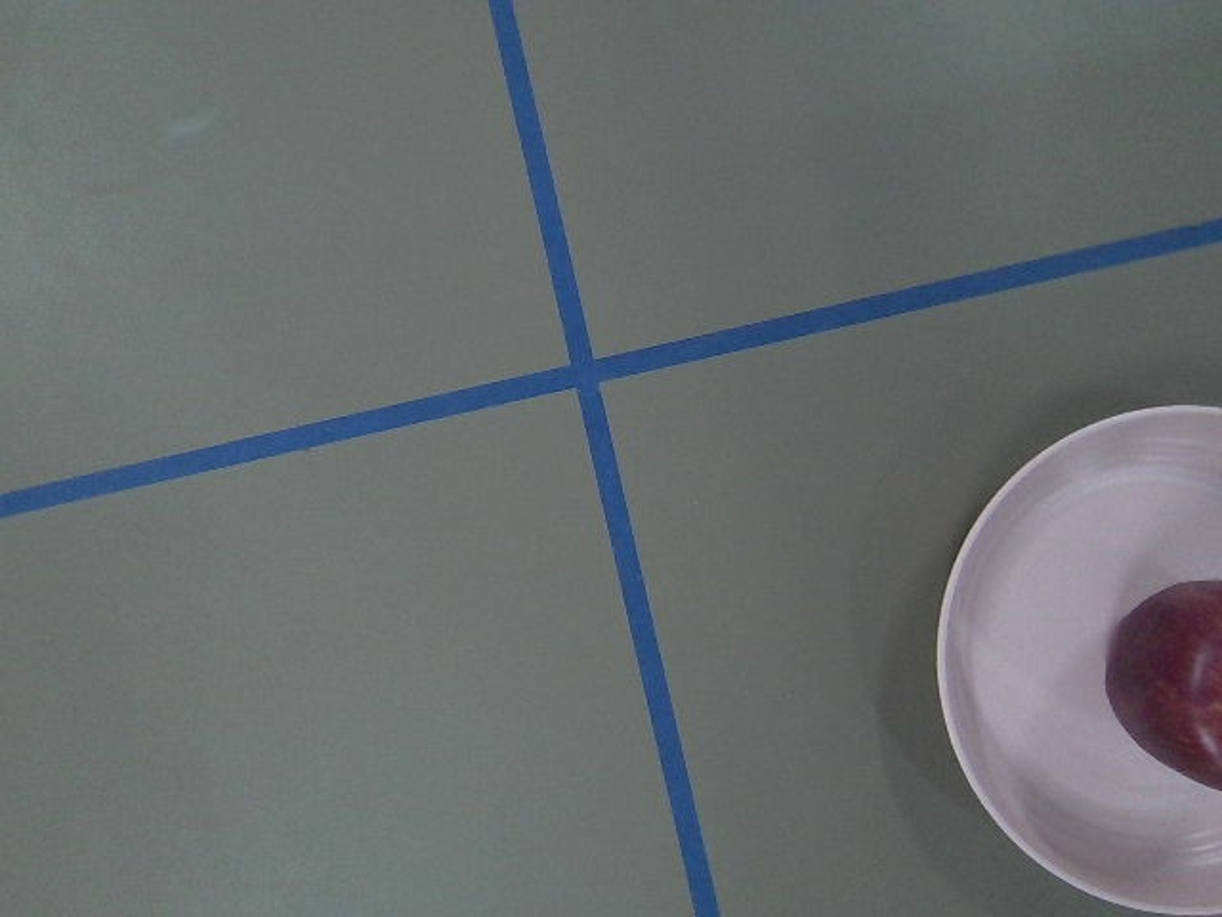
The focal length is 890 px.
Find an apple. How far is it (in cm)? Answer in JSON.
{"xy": [1165, 654], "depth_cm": 32.1}
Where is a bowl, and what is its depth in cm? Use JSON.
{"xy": [1110, 516], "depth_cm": 36.9}
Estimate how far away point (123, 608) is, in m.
0.38
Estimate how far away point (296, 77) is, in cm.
38.4
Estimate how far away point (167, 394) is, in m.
0.38
